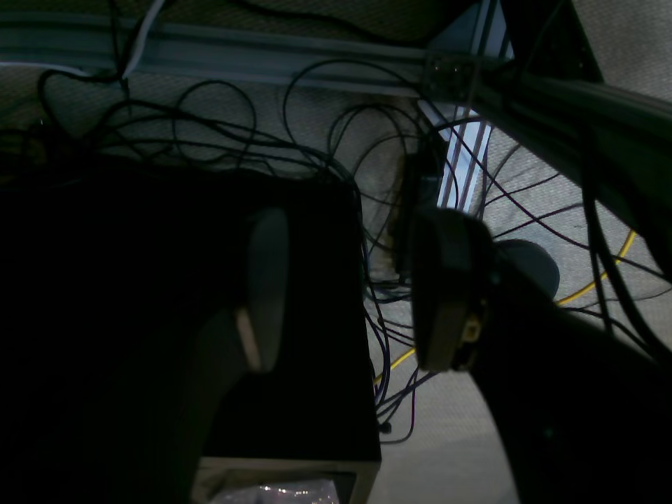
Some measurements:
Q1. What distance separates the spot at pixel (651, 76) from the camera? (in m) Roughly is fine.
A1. 0.70 m

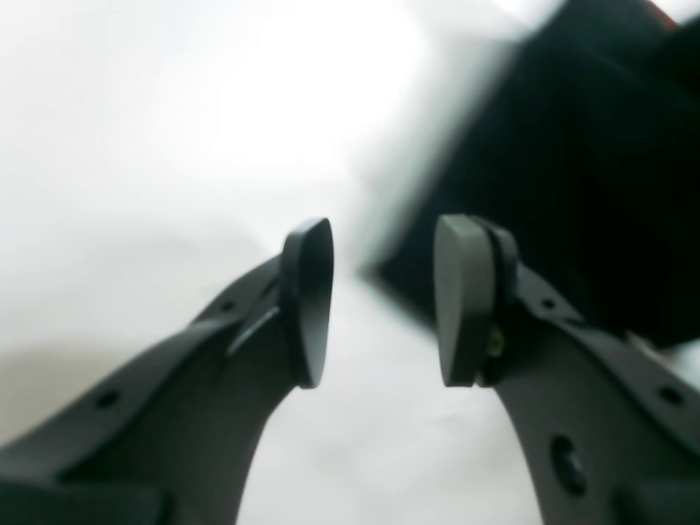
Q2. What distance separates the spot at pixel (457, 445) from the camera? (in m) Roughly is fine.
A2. 0.19 m

